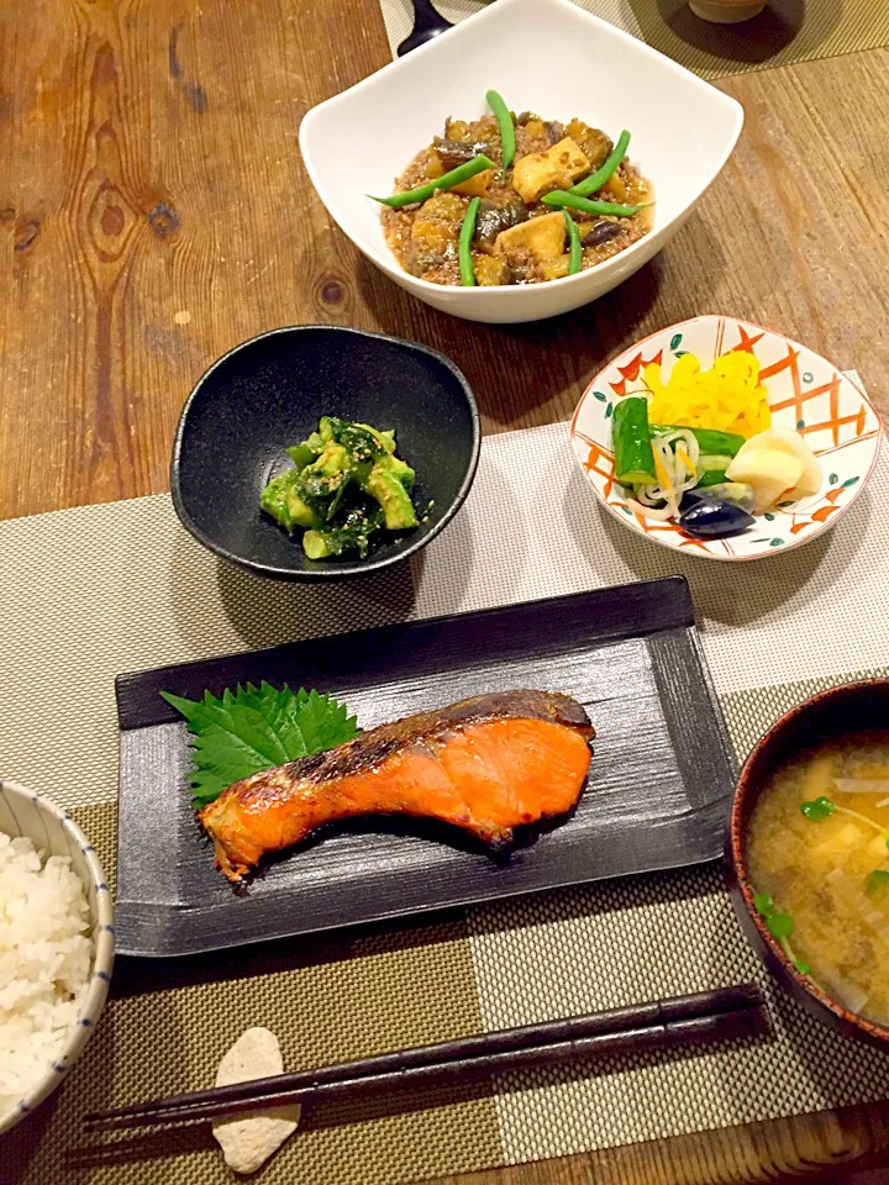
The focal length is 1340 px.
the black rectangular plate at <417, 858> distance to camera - 45.7 cm
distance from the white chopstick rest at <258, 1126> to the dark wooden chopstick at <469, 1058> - 7.1 cm
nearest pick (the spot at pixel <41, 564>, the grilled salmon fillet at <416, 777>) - the grilled salmon fillet at <416, 777>
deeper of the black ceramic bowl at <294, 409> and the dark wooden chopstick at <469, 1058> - the black ceramic bowl
